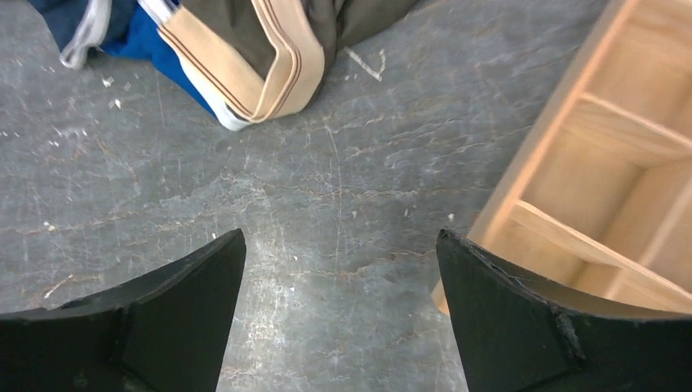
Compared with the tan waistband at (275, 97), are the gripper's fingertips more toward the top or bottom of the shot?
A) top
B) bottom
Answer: B)
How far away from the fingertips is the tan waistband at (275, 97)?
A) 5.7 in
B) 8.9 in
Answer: A)
